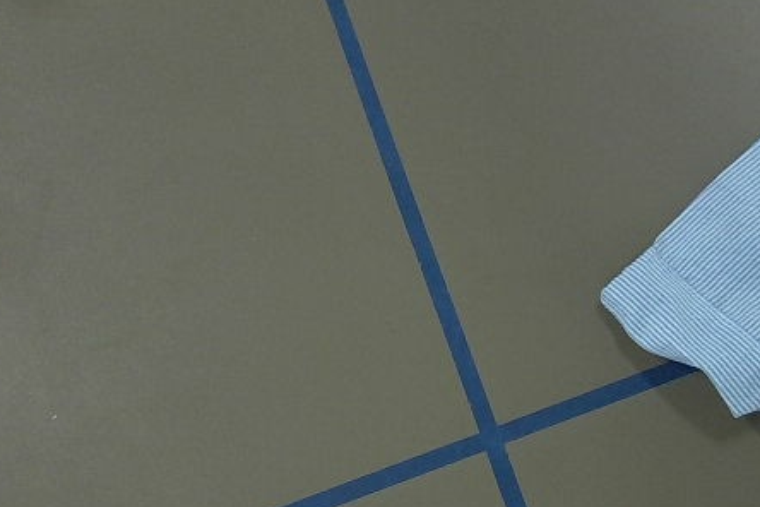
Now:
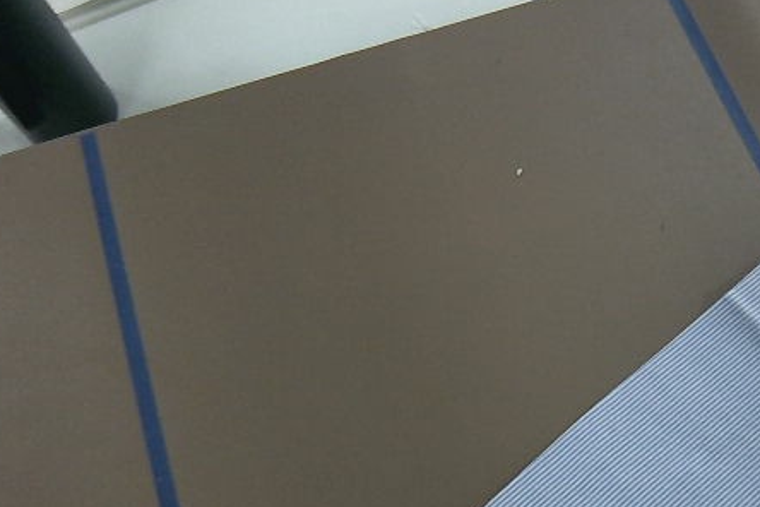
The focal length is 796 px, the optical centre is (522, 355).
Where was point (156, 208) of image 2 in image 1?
out of view
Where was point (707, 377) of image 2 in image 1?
out of view
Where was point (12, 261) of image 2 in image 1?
out of view
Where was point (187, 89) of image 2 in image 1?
out of view
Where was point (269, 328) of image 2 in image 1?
[486, 22]
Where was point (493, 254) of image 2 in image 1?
out of view
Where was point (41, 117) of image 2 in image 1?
out of view
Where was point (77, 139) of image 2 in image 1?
out of view
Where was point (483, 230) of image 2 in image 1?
out of view
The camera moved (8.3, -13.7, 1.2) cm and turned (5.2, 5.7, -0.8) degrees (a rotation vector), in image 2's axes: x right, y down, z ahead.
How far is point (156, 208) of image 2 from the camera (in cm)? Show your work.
Match in image 1: out of view, so can't triangulate
Estimated depth ≈ 49.1 cm
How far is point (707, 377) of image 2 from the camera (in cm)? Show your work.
Match in image 1: out of view, so can't triangulate
Estimated depth ≈ 46.8 cm
